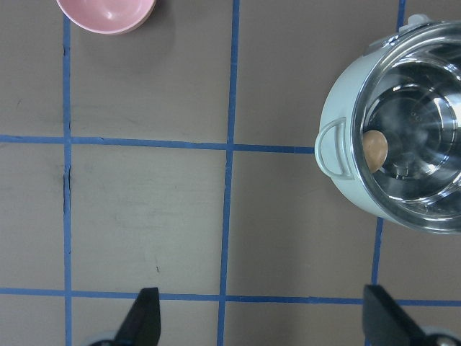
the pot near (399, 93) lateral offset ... Right by 22 cm.
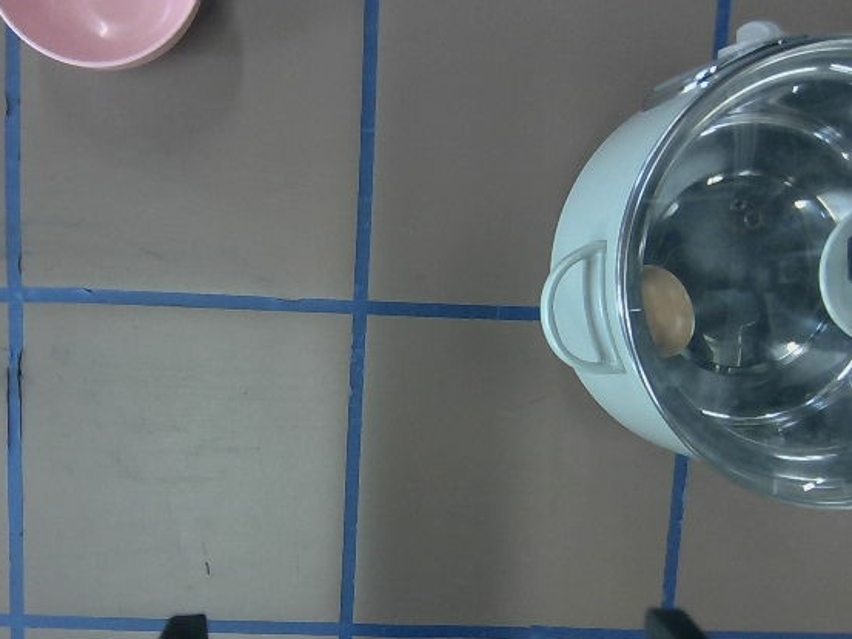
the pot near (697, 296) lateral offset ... Right by 21 cm.
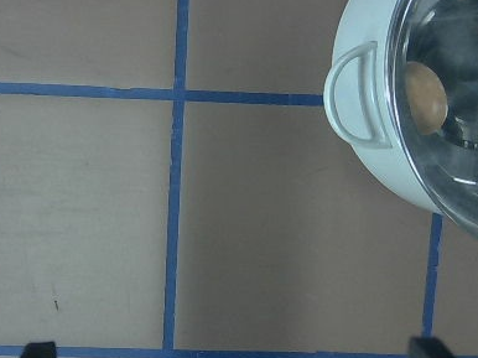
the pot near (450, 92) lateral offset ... Right by 21 cm.
